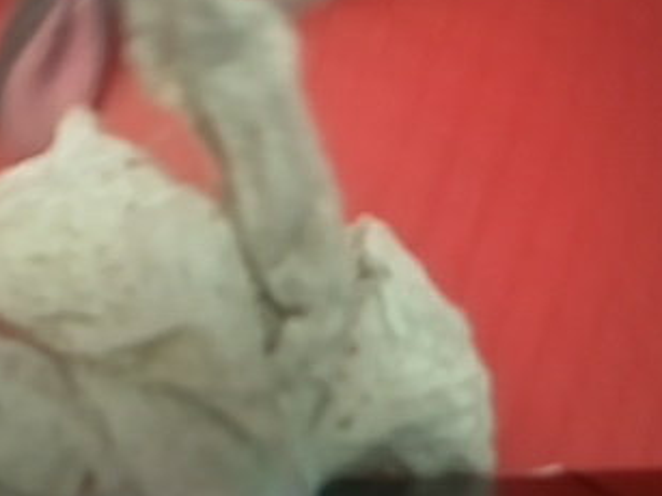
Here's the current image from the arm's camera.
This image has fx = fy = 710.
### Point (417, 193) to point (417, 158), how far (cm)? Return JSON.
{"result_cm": 0.5}

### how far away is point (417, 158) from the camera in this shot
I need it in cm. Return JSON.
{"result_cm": 11.0}

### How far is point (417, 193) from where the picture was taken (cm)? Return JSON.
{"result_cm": 10.9}

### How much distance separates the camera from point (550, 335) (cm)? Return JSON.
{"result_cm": 11.2}

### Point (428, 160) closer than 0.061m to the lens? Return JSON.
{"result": false}

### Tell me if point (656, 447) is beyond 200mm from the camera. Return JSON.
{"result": false}

